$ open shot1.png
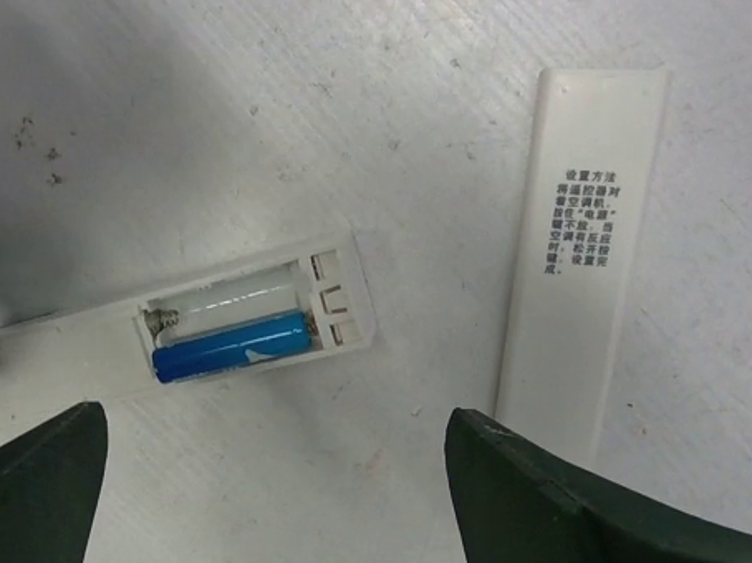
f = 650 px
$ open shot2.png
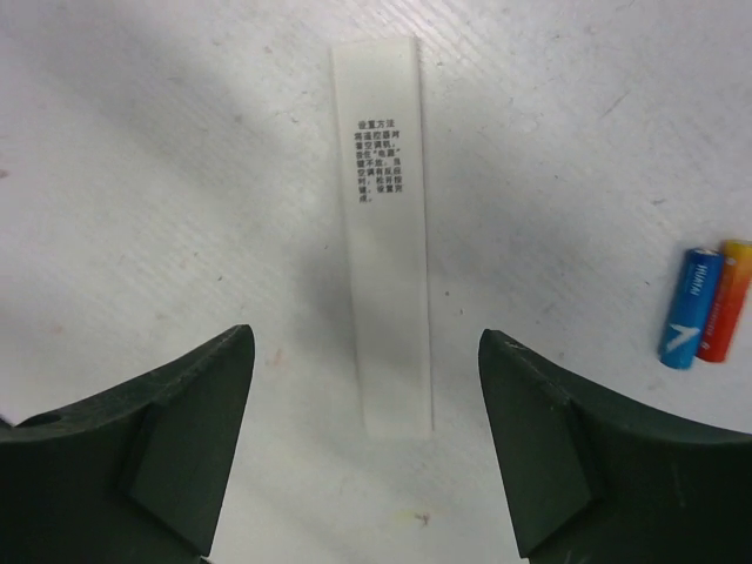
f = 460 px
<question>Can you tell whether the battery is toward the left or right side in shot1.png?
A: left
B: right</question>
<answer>A: left</answer>
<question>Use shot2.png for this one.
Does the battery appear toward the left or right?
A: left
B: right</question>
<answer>B: right</answer>
